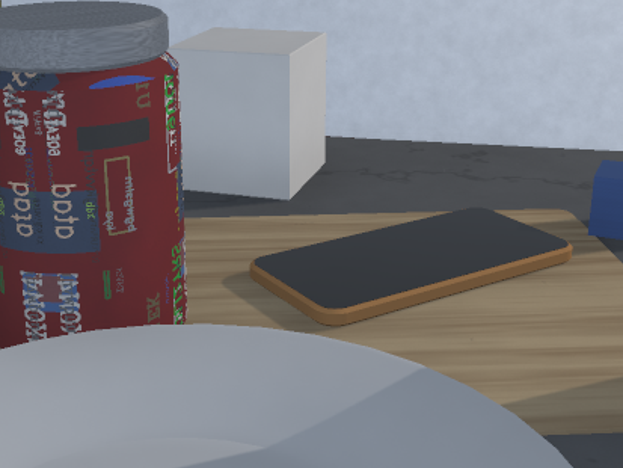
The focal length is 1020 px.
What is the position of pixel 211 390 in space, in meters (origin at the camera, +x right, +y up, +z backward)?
(-0.035, -0.055, -0.357)

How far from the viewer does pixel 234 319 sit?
0.437 m

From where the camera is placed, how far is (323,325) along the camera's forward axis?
432 mm

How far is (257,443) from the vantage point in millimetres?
338

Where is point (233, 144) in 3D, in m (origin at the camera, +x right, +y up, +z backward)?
(-0.045, 0.052, -0.586)

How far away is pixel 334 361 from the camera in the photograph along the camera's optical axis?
1.190 ft

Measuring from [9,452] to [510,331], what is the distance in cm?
21.0

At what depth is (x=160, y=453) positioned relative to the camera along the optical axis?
332 millimetres

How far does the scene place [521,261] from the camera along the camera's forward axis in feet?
1.580

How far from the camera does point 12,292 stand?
379 mm

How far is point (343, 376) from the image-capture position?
357mm

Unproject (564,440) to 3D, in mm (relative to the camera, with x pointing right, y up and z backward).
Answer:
(87, -71, -355)

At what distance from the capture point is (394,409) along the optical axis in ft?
1.115
